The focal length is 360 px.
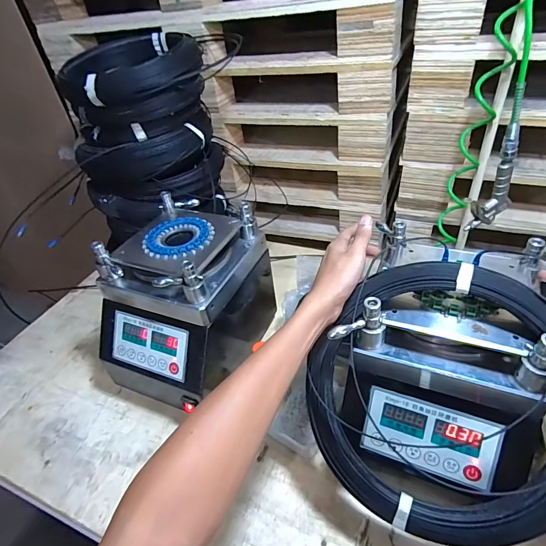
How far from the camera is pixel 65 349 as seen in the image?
0.848 m

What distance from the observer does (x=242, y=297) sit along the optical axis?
30.00 inches

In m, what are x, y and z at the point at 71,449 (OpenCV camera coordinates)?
(-0.348, 0.306, 0.648)

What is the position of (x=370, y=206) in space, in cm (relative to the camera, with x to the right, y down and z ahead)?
(27.3, -18.5, 100.2)

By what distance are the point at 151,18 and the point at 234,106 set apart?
11.09 inches

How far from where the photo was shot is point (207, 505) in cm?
28.6

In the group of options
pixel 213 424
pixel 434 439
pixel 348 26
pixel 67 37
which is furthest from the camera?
pixel 67 37

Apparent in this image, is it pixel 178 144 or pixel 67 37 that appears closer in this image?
pixel 178 144

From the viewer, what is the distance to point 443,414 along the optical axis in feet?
1.424

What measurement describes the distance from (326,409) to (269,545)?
0.216 m

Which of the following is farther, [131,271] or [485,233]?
[485,233]

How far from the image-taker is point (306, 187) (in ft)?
3.704

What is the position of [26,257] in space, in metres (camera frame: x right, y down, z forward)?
(-0.824, -0.053, 1.253)

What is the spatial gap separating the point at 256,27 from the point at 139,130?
0.593 metres

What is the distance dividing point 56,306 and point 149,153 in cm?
48.1

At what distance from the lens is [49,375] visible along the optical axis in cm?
79.5

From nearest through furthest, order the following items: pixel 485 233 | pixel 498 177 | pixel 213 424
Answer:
pixel 213 424
pixel 498 177
pixel 485 233

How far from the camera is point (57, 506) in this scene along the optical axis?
57.8cm

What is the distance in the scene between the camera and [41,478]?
0.615 metres

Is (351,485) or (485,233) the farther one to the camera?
(485,233)

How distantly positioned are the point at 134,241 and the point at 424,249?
18.53 inches

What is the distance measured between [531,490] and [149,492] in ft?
1.266

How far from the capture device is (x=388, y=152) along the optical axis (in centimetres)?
100.5
